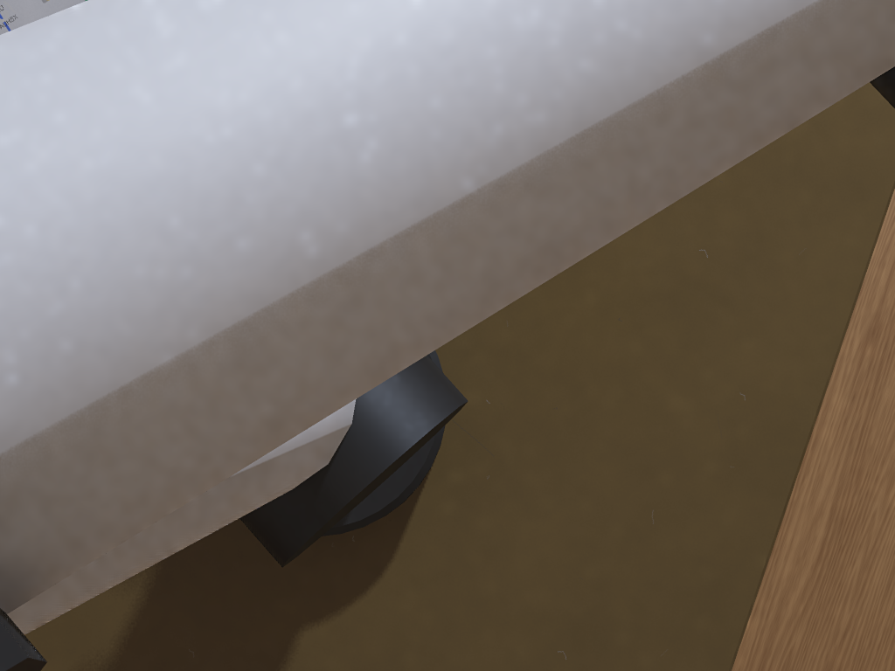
Prompt: Tell me the depth offset from the spot at pixel (211, 362) to the spot at pixel (560, 283). No need to be exact.
Response: Around 589 mm deeper.

Prompt: Tell me the depth offset from the spot at pixel (235, 105) to the spot at pixel (349, 529). No need to be exact.
Response: Around 537 mm deeper.

Prompt: Tell me the depth offset from the spot at pixel (454, 150) to the spot at pixel (460, 440). No need to be exact.
Response: Around 558 mm deeper.

Prompt: From this vantage point, how far off is the spot at pixel (360, 518)? No need to be exact.
Response: That's 749 mm.

